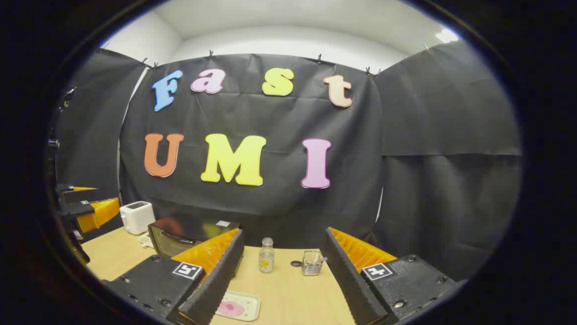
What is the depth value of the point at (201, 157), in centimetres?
Maybe 76.6 cm.
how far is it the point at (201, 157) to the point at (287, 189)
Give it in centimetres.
roughly 50.5 cm
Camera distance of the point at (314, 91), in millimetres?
About 897 mm from the camera.
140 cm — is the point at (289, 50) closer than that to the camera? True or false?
true
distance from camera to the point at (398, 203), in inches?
The depth is 26.3 in.
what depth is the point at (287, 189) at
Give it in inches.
Maybe 31.8 in.
